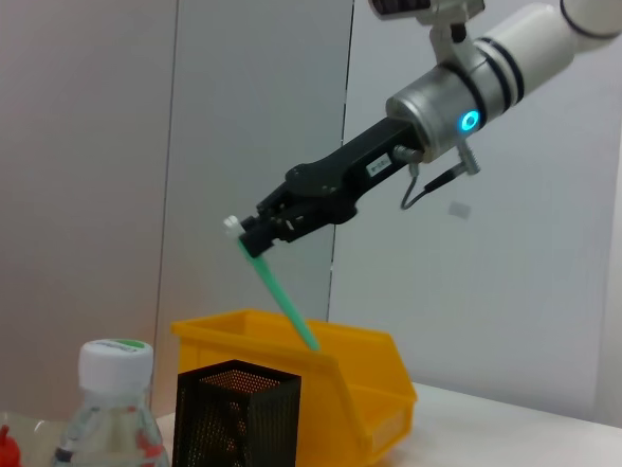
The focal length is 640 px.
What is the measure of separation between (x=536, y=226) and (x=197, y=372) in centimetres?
58.1

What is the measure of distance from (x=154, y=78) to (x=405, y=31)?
47.6 centimetres

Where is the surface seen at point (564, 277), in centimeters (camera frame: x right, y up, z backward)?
(34.7, -6.1, -89.7)

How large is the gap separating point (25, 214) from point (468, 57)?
0.384 metres

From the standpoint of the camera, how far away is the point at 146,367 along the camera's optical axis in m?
0.290

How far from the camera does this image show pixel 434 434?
73.8 centimetres

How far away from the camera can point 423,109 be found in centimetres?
49.6

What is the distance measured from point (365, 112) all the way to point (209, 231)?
382mm

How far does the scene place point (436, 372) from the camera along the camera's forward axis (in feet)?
3.190

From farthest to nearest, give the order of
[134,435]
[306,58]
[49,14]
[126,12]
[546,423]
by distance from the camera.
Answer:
[306,58], [546,423], [126,12], [49,14], [134,435]

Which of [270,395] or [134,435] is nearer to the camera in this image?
[134,435]

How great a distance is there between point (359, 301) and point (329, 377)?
466 millimetres

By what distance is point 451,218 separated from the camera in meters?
0.965

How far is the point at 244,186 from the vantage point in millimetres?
818

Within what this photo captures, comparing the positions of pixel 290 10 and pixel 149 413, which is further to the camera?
pixel 290 10

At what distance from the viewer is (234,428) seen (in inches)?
18.60

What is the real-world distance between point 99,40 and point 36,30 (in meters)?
0.069

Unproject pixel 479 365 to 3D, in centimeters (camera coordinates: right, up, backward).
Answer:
(24.4, -19.2, -94.4)

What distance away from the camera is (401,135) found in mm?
497

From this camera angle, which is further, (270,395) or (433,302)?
(433,302)

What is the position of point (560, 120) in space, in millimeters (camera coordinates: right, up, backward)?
(342, 156, -902)

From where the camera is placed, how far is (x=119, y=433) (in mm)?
280

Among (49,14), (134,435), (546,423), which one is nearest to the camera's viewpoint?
(134,435)
